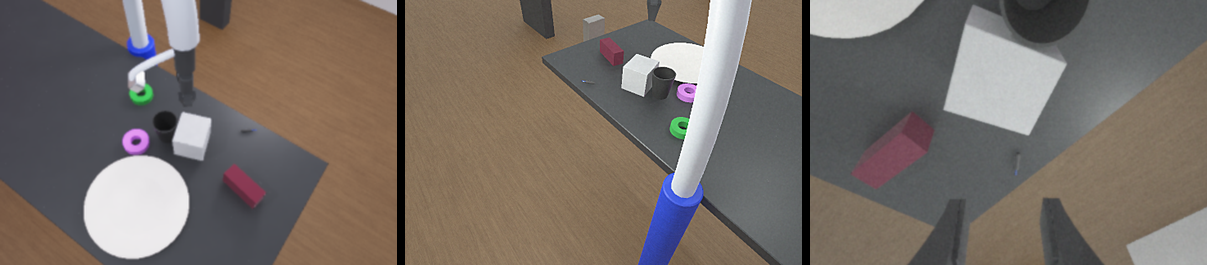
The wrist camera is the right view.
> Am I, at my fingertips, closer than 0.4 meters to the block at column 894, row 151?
Yes
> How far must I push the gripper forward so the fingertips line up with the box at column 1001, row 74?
14.5 centimeters or so.
